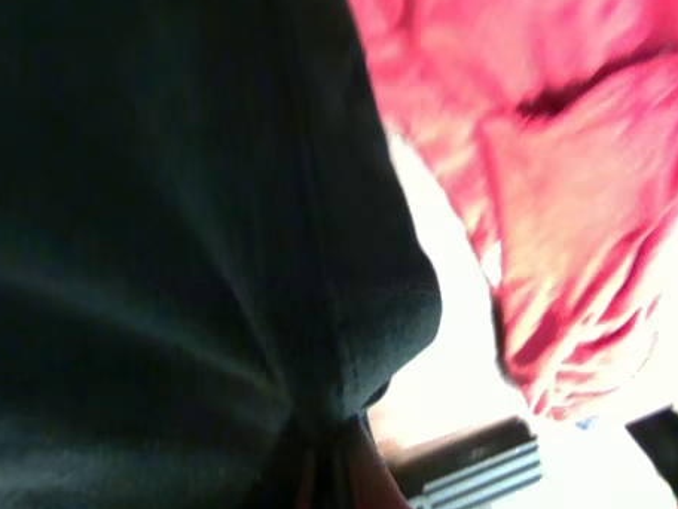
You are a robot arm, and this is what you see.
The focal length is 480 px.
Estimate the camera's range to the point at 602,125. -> 10.3 inches
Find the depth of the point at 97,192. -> 7.1 inches
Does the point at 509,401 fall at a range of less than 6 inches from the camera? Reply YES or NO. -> NO
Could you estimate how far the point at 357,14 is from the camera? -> 8.5 inches
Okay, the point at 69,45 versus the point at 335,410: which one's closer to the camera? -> the point at 335,410
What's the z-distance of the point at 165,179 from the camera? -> 7.2 inches
